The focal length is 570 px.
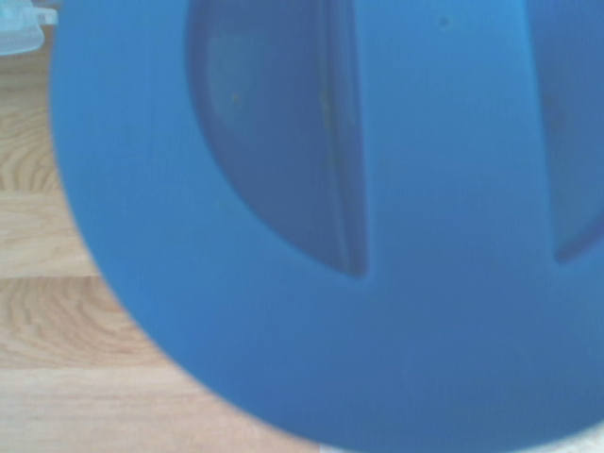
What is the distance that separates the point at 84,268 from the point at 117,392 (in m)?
0.07

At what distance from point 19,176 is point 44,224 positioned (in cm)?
3.3

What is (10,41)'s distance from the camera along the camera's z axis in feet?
1.02

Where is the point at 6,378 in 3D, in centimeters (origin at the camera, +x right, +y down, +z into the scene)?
(-16.7, 8.9, 32.5)

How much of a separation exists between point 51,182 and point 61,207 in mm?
16

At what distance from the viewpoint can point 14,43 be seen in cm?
31.2

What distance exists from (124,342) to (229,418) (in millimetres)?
74

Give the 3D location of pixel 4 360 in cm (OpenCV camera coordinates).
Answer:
(-16.9, 7.9, 32.6)

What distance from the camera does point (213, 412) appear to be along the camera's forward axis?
32.4 centimetres

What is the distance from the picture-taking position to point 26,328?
1.079 feet

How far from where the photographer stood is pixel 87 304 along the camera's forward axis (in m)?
0.33

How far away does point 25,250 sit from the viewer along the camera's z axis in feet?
1.10

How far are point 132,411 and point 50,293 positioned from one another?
82mm

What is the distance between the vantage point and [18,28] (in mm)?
309

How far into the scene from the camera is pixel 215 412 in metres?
0.32

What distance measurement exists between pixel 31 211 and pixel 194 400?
0.14m

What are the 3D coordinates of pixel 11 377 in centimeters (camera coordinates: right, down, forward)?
(-16.4, 8.8, 32.5)

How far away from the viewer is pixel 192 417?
323mm
